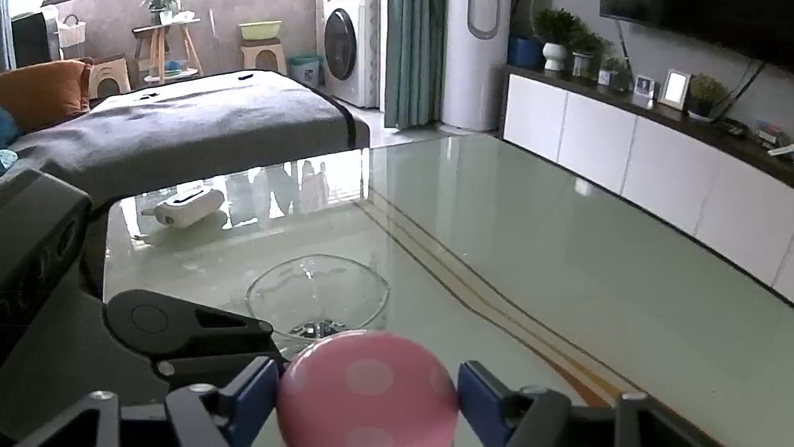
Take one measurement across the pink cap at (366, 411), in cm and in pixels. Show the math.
Real size ≈ 5.0 cm
Edges: (277, 411), (457, 411)
Apparent size = 457 - 277 = 180 px
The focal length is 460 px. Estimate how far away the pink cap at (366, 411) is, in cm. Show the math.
Distance from the camera = focal length × real size / apparent size = 460 × 5.0 / 180 = 12.8 cm
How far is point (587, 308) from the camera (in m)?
0.411
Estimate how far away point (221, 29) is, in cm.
273.1
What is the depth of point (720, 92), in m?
1.402
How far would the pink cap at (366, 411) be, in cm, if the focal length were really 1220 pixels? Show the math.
Distance from the camera = focal length × real size / apparent size = 1220 × 5.0 / 180 = 33.9 cm
